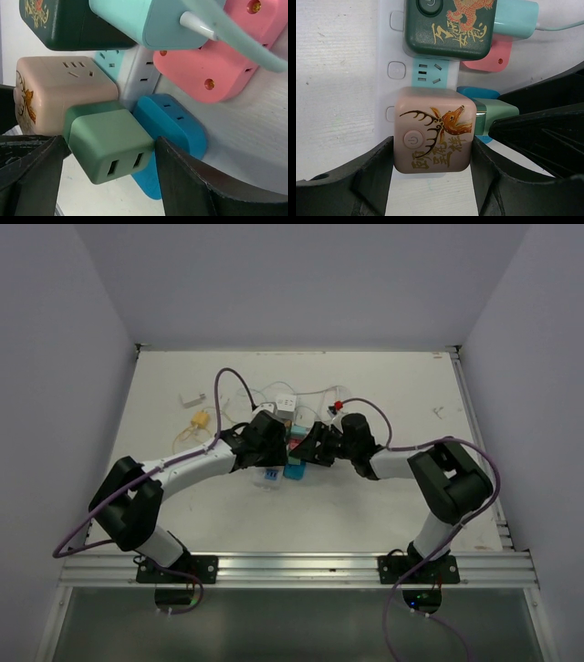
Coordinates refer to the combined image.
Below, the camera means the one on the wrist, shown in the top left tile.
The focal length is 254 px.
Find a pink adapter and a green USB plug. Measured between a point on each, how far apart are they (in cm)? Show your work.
Pink adapter: pixel (236, 6), depth ≈ 11.4 cm
Green USB plug: pixel (109, 140), depth ≈ 14.1 cm
Gap in the image plane ≈ 8.6 cm
Depth gap = 14.1 − 11.4 = 2.7 cm
Total distance = √(gap in the image plane² + depth gap²) = √(8.6² + 2.7²) = 9.0 cm
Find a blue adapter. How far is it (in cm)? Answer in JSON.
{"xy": [170, 126], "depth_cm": 15.6}
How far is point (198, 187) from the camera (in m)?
0.08
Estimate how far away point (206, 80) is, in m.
0.13
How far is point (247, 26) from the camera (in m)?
0.11
